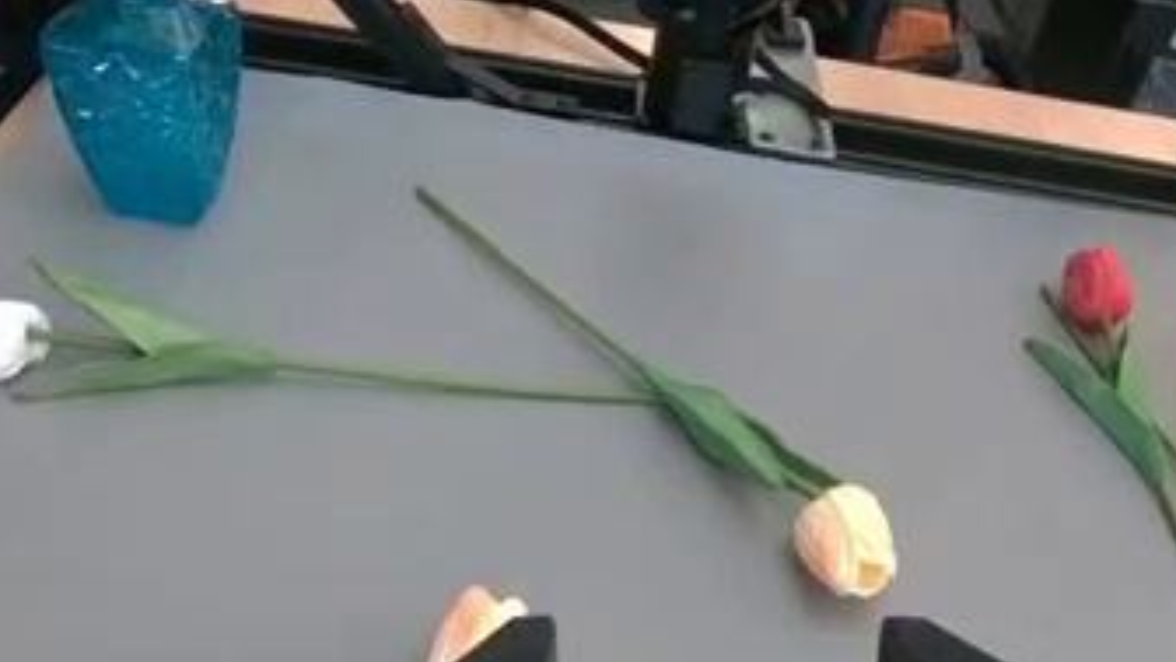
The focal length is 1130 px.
(1) Placing cropped thumbnails of the broad leaf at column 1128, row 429 and the cream tulip at column 841, row 530 side by side in their original left-to-right order, which would be at the left end, the cream tulip at column 841, row 530 or the broad leaf?
Solution: the cream tulip
(2) Suppose each object is pasted where the other one was. Is the broad leaf now to the left or right of the cream tulip at column 841, row 530?
Solution: left
(3) In a right-to-left scan of the image, is the red tulip at column 1097, row 285 met before or after the midpoint?
Solution: before
(4) After turning this image 90 degrees to the right, is the red tulip at column 1097, row 285 in the top or bottom half?
Solution: bottom
